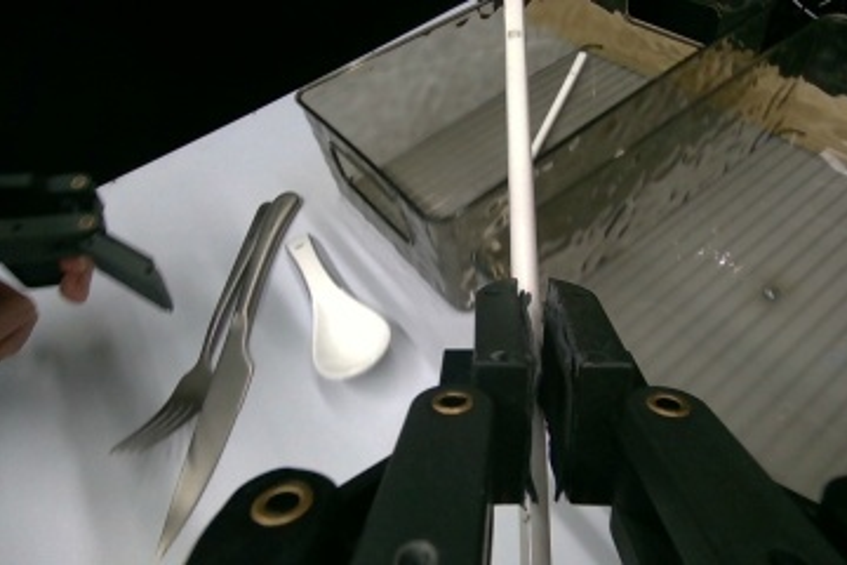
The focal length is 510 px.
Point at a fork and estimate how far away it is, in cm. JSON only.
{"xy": [184, 403], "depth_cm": 27.7}
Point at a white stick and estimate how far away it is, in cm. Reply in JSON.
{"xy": [582, 55], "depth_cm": 42.3}
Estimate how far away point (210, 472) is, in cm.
25.3
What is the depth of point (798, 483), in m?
0.208
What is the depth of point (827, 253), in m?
0.275
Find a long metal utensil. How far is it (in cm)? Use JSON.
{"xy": [236, 368], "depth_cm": 28.6}
